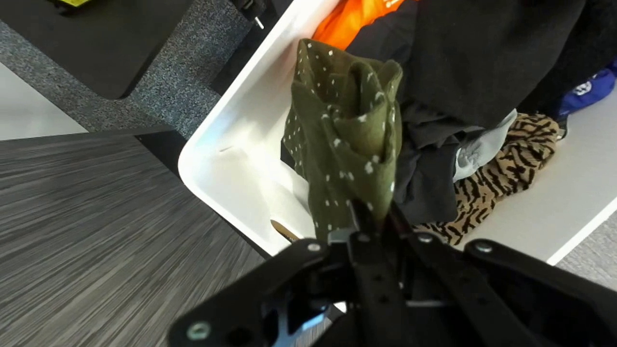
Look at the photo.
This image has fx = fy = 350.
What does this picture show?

It shows a gripper holding a spotted green cloth over a white bin of assorted clothes or fabrics.

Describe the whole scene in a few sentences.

A dark gripper holds a bunched olive green cloth with pale spots above a white bin. The bin contains more fabric items, including black and dark grey ones, an orange one and one with a tiger-like print. Around the bin are grey speckled carpet and a grey wood-grain surface.

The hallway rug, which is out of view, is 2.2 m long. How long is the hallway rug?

The hallway rug is 2.2 m long.

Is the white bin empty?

No, it has fabric in it.

In terms of distance to the camera, which is greater: pixel column 214, row 172 or the tiger-striped cloth at column 518, row 161? Use a full sentence.

Between pixel column 214, row 172 and the tiger-striped cloth at column 518, row 161, the object deeper in the scene is the tiger-striped cloth at column 518, row 161.

